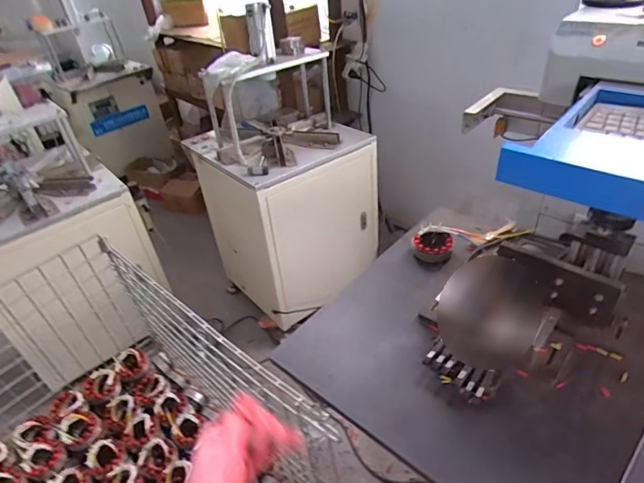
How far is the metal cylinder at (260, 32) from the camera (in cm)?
144.0
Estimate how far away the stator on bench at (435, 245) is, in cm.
94.4
